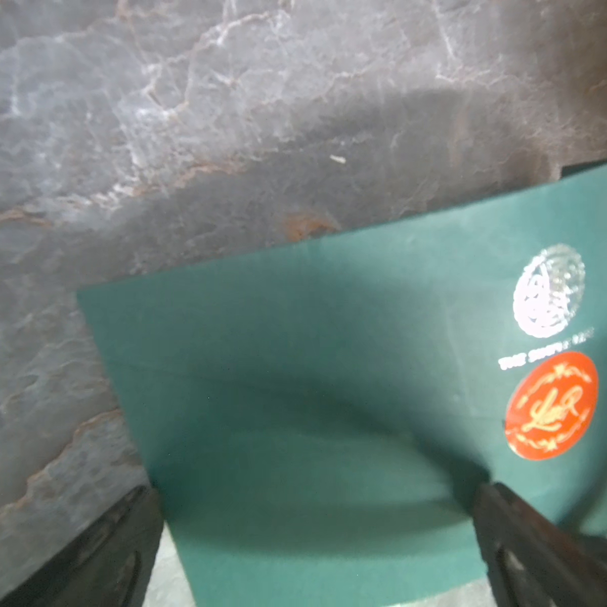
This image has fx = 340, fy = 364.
Should a hand pushing the round red seal toward the gripper rest on its left side, camera's view?
A: no B: yes
A
If the image were flipped left-to-right, on which side of the dark green paper envelope would the round red seal be, left or right?
A: left B: right
A
